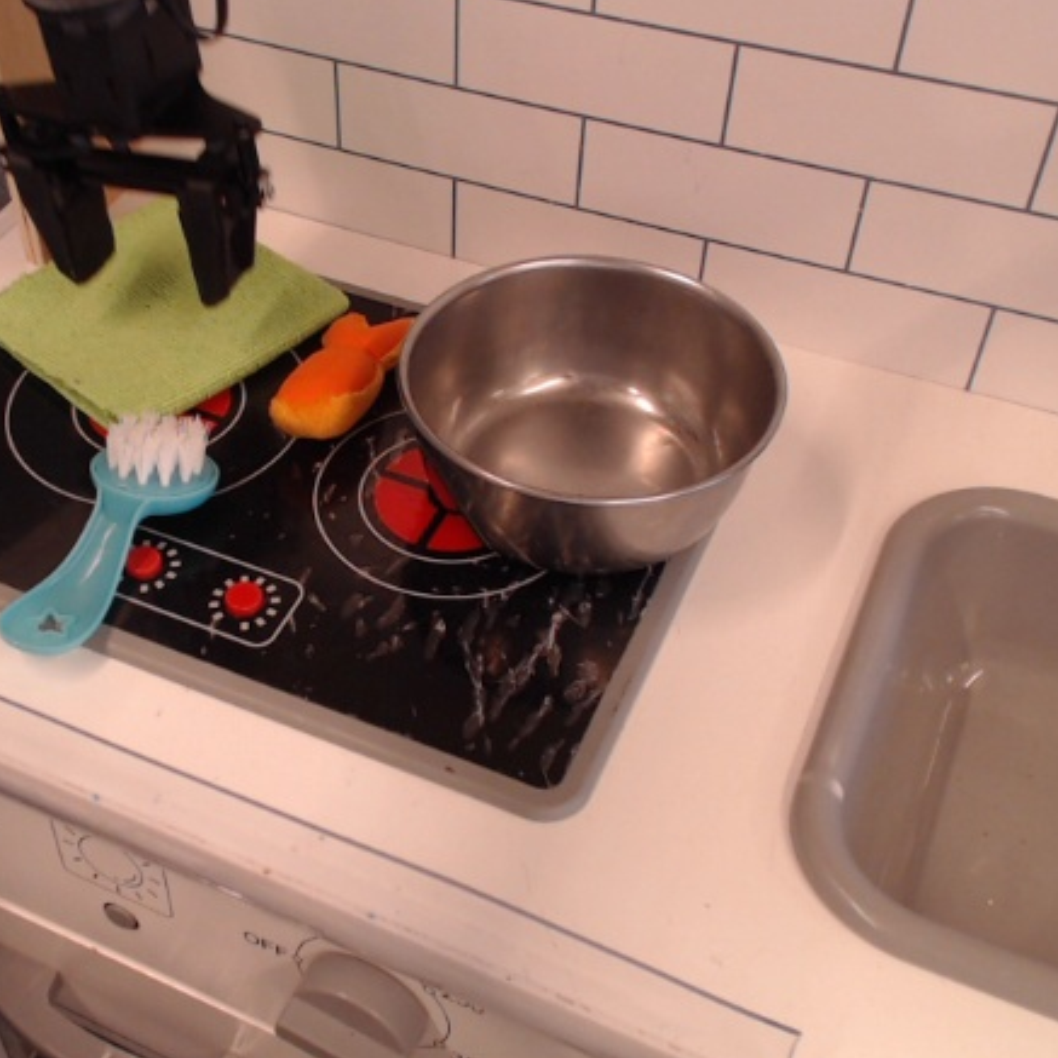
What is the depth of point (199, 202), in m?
0.47
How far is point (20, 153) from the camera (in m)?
0.49
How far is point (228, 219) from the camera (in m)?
0.48
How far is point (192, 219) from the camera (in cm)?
48.0
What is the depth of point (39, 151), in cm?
49.8
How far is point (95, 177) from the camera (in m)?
0.50
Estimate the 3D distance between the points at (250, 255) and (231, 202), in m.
0.04
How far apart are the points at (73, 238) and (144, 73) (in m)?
0.08
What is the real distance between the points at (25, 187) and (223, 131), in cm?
8.4
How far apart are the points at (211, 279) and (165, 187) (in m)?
0.03
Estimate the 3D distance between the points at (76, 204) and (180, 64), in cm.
6.7
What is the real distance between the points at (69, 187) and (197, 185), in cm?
6.6
